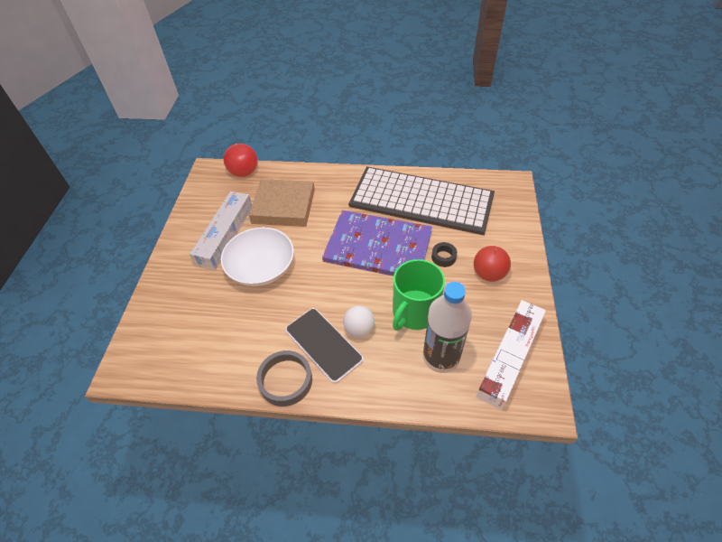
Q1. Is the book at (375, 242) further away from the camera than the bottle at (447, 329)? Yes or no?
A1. yes

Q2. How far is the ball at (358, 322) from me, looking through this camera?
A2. 33 inches

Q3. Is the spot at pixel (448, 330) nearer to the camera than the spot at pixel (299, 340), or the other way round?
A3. the spot at pixel (448, 330)

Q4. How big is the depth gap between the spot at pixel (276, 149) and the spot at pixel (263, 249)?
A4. 46 inches

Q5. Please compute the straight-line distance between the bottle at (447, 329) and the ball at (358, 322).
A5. 7 inches

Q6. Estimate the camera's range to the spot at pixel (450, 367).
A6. 32 inches

